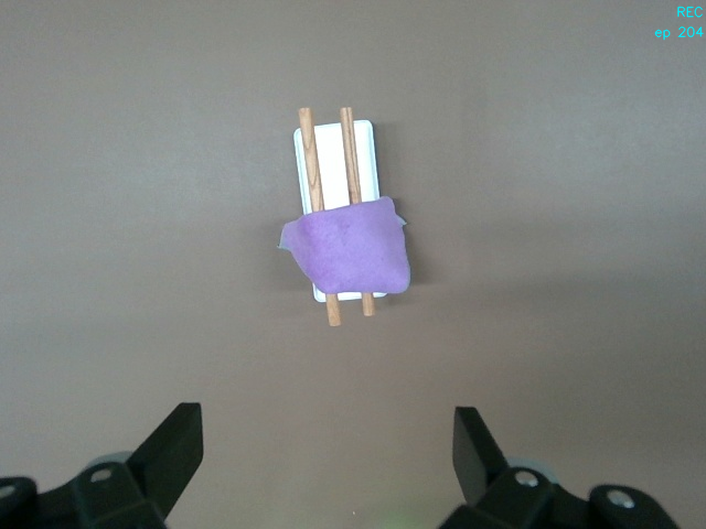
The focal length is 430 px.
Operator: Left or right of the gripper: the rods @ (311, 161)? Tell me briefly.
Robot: Easy: left.
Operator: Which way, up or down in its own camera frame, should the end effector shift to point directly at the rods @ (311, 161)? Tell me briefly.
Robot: Should be up.
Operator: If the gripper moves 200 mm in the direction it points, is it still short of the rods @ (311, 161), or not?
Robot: yep
